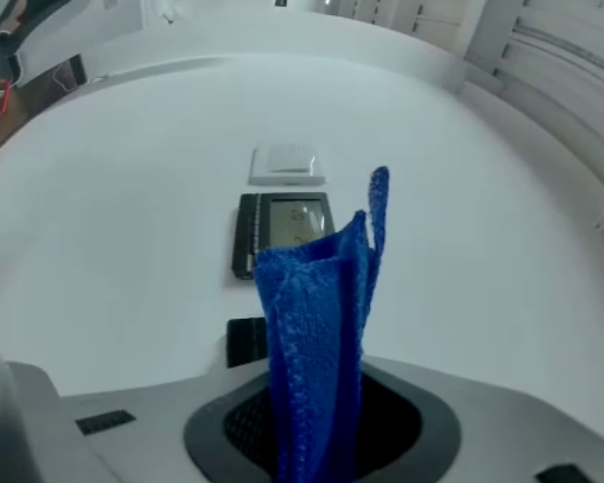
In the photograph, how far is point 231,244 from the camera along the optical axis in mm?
184

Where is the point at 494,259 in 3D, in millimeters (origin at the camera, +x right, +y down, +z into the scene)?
(234, 20, 193)

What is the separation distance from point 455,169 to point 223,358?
0.43 meters

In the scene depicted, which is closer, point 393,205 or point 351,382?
point 351,382

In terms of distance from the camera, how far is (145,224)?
190 mm

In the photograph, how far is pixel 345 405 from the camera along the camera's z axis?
0.214 ft

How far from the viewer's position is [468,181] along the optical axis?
29.1cm

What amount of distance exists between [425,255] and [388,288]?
0.06m

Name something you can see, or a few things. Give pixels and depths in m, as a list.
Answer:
- dark control panel (248,340): 0.125 m

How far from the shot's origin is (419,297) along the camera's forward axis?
0.530 ft

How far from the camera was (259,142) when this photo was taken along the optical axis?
0.29 meters

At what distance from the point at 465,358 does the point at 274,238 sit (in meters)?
0.19

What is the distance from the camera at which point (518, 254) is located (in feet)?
0.66

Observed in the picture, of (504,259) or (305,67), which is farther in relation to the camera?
(305,67)

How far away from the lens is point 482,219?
0.24 m

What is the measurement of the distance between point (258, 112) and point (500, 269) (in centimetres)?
45.9

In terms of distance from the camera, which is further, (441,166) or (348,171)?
(441,166)

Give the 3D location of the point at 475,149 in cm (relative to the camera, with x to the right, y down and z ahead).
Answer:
(42.1, -23.8, 39.5)
